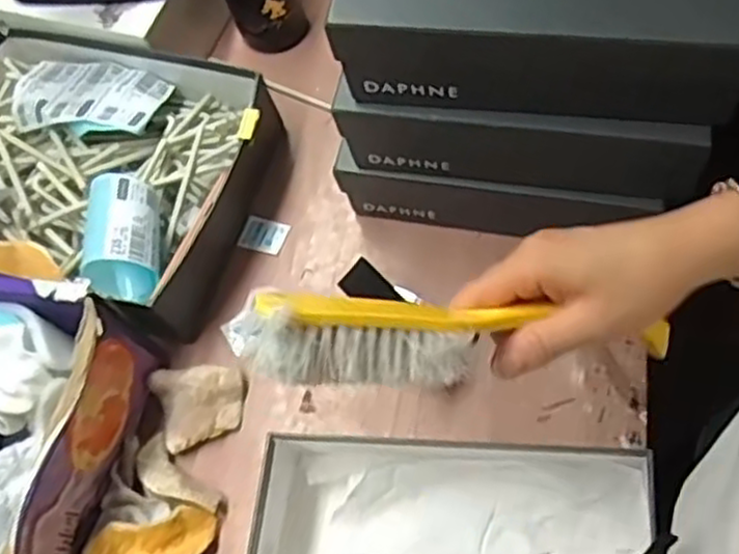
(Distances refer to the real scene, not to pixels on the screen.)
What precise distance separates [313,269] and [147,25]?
0.974 feet

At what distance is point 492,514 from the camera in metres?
0.639

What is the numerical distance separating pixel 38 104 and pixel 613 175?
557mm

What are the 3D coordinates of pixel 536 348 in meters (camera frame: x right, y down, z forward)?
(0.084, 0.035, 0.377)

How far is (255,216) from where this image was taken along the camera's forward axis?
2.612 ft

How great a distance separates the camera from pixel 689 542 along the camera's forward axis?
0.462m

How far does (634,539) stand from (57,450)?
44.0 centimetres

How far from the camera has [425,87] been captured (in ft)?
1.865

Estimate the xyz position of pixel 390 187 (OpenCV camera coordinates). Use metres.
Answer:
(0.021, -0.084, 0.704)

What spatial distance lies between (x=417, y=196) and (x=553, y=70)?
0.222 metres

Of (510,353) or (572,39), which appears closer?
(510,353)

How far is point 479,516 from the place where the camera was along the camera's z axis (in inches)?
25.25

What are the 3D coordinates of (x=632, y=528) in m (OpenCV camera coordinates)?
(0.209, 0.198, 0.603)

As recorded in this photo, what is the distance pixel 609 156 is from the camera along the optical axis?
1.888 feet

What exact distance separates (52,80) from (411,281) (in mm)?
419

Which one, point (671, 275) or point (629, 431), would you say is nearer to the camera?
point (671, 275)

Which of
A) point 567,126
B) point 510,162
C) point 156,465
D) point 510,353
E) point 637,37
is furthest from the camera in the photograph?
point 156,465

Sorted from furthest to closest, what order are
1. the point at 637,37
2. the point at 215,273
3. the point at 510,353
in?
the point at 215,273 → the point at 637,37 → the point at 510,353

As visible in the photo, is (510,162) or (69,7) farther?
(69,7)

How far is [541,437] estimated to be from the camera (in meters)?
0.666

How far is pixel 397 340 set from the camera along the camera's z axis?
1.146ft

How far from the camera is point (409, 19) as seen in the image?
50.2 centimetres

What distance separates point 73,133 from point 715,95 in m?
0.602
